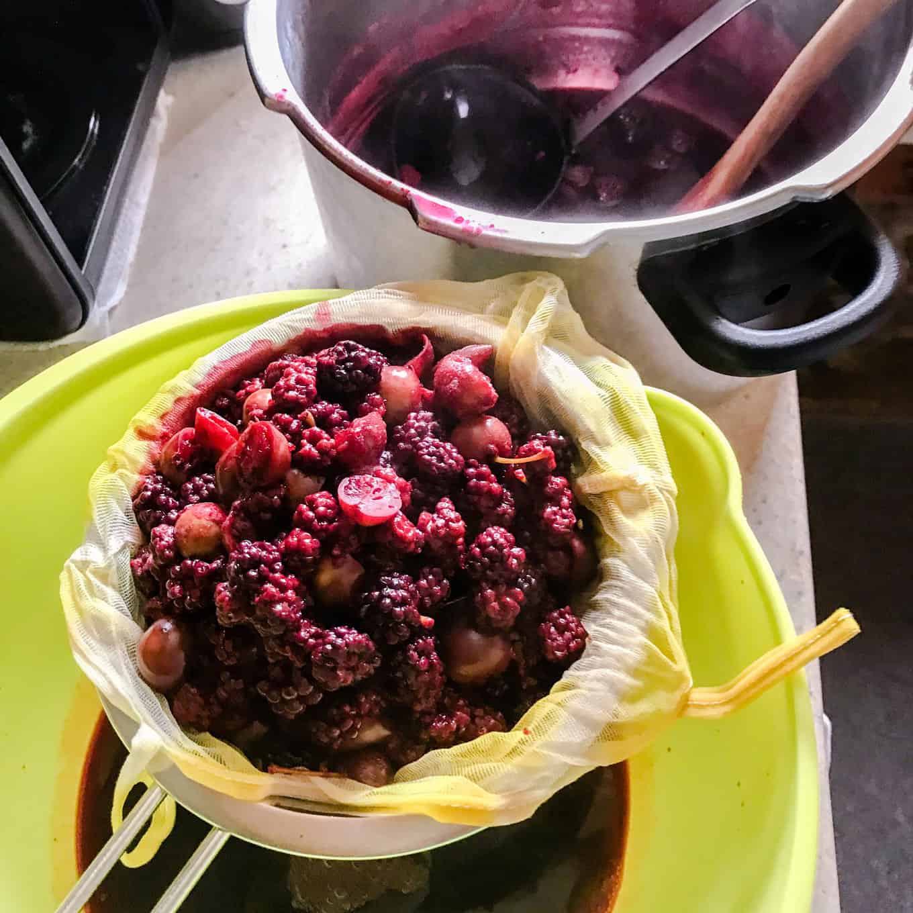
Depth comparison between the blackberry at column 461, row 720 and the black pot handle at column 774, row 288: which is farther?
The black pot handle.
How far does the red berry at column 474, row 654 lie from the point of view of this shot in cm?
Around 43.1 cm.
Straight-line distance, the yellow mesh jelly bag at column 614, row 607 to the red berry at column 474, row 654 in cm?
Around 5.5 cm.
